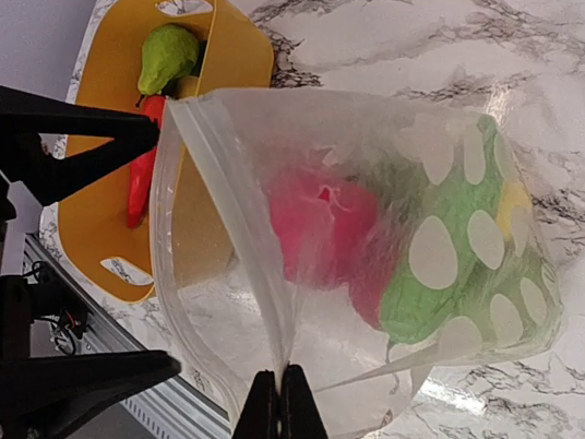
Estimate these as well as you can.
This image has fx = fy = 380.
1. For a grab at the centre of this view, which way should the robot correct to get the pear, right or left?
left
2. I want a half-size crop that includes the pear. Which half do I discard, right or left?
right
